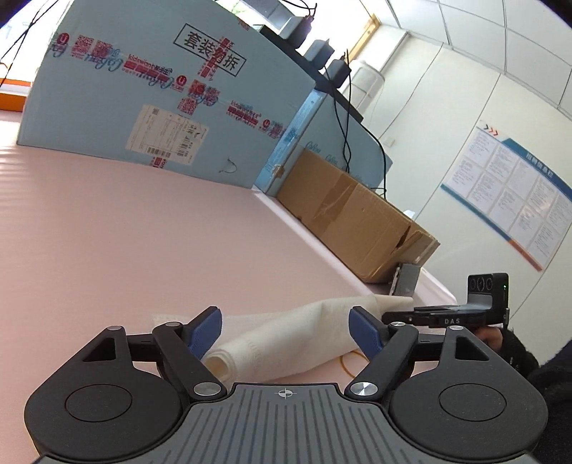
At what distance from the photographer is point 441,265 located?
6.290ft

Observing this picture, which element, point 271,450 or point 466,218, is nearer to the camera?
point 271,450

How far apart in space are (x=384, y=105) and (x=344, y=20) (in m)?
1.28

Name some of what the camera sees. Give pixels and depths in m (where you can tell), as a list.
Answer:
- pink table (142, 221): 0.254 m
- brown cardboard box (354, 228): 0.493 m
- shopping bag (286, 335)
- large blue box (161, 99): 0.319 m

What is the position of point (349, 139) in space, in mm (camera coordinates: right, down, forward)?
(170, -291, 672)

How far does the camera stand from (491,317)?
0.28 meters

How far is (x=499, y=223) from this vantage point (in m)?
1.61

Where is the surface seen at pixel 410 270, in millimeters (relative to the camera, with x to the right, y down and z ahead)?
(254, 49, 506)

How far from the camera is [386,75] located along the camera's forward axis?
7.074 feet

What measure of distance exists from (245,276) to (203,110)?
0.942 feet

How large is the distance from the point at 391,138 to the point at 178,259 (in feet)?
7.95

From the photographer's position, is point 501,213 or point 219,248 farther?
point 501,213

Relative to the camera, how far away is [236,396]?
0.188 ft

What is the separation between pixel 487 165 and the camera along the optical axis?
1656mm

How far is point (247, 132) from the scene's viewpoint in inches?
18.57

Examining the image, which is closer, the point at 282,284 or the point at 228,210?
the point at 282,284

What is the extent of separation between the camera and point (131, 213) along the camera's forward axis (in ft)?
0.83

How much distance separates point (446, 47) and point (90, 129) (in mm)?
2981
